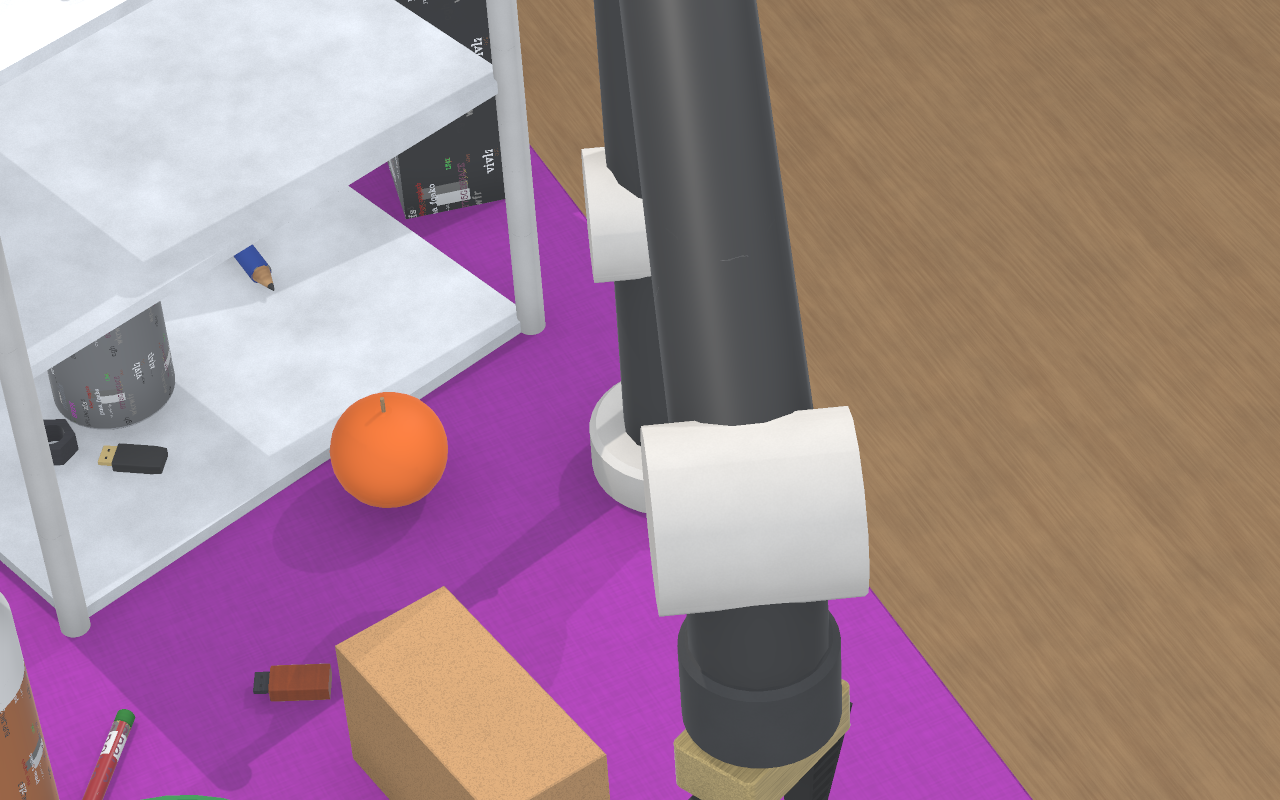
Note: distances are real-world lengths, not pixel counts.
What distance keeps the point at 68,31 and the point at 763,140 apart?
49.3 cm

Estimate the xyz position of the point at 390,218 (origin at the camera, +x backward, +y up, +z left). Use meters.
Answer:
(-2.215, 0.115, 0.159)

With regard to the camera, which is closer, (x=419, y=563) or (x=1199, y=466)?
(x=419, y=563)

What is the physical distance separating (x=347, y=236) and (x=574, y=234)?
0.144 metres

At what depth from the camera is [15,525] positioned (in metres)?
2.035

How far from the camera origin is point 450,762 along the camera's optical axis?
5.836 feet

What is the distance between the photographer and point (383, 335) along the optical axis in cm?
213.7

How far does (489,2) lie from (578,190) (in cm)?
151.8

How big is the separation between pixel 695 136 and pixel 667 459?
14.9 cm

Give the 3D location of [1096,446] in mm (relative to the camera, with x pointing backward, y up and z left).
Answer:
(-3194, -43, -419)

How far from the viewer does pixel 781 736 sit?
1382 mm

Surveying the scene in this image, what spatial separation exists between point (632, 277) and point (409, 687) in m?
0.266

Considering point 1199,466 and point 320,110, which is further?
point 1199,466

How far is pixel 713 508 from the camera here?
1304mm

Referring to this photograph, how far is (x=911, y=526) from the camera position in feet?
10.276

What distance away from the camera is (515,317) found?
2.143m

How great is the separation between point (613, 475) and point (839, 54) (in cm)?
166.8

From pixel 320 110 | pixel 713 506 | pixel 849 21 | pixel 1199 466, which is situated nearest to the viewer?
pixel 713 506

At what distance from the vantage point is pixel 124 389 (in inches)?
81.24

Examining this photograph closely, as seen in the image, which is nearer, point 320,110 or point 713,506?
point 713,506

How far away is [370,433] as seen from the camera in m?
2.002

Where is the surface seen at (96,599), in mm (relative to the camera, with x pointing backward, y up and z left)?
(-1989, -114, 310)

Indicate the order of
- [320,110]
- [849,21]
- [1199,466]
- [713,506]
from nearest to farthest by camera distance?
1. [713,506]
2. [320,110]
3. [1199,466]
4. [849,21]
